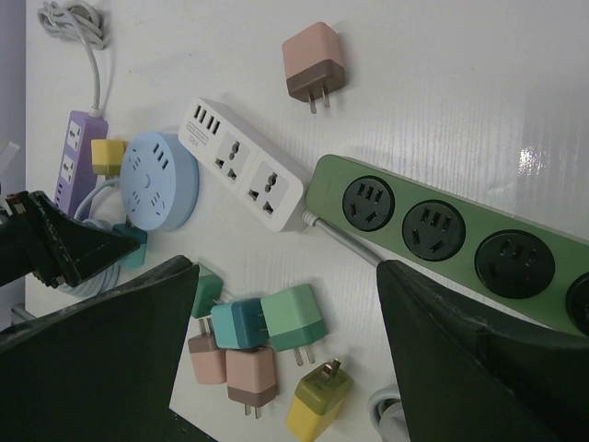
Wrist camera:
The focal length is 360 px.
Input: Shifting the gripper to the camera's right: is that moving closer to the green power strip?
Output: yes
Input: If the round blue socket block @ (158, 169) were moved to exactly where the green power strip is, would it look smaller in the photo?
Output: no
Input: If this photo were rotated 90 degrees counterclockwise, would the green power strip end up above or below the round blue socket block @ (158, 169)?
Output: above
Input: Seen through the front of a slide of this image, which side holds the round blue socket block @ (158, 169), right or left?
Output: left
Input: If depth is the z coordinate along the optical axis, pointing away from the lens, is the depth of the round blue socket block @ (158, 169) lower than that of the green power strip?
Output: no
